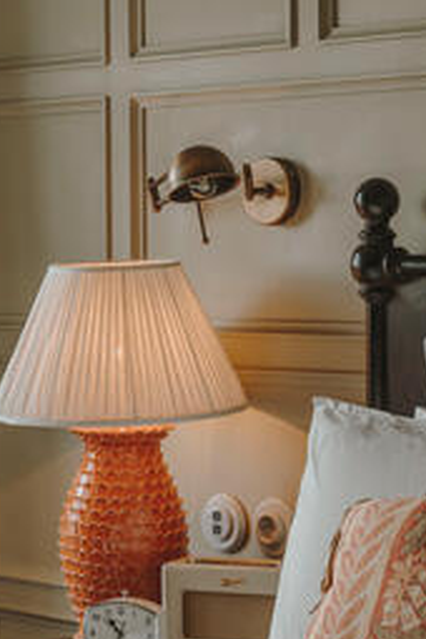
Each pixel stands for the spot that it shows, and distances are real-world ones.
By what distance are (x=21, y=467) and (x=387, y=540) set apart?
1711 millimetres

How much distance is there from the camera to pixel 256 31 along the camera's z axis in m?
3.04

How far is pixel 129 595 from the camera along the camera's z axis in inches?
112

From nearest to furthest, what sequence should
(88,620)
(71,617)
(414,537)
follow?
(414,537) → (88,620) → (71,617)

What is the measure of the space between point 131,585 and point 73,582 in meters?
0.11

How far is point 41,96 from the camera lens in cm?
339

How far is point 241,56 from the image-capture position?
3060 mm

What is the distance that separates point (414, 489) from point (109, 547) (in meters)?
0.88

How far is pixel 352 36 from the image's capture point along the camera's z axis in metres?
2.90

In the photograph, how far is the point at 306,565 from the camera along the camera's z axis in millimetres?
2167

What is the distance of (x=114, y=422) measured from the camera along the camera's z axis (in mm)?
2797

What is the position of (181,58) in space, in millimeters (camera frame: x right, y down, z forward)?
(-57, -480, 3150)

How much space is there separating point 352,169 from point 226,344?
16.4 inches

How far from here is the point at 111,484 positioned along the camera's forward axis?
2.87 meters

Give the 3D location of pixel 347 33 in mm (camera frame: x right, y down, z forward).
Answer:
(229, -487, 2913)

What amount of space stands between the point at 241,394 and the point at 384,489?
83 centimetres

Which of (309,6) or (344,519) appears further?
(309,6)

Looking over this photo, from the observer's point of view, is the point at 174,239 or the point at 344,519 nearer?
the point at 344,519

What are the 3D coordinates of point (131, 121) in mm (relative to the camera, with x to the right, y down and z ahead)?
(-154, -375, 3235)

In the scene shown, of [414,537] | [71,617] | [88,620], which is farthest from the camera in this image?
[71,617]

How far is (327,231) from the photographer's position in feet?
9.68

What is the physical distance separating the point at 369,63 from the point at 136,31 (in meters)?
0.55
